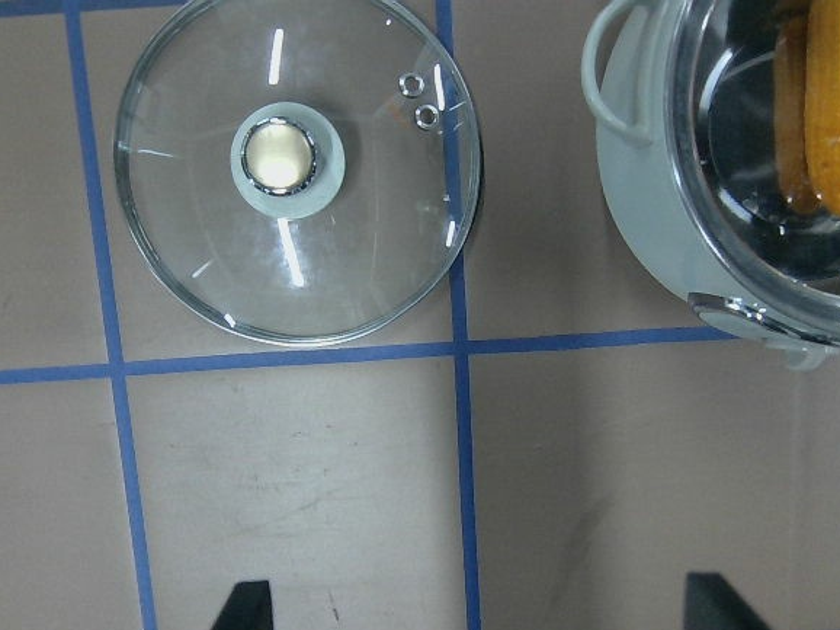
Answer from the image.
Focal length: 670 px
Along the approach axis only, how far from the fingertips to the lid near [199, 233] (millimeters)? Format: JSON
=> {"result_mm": 305}
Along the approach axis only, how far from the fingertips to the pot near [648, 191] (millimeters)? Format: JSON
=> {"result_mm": 211}
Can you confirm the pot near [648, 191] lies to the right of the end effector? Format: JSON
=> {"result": true}
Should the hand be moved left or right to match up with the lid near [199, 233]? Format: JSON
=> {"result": "left"}
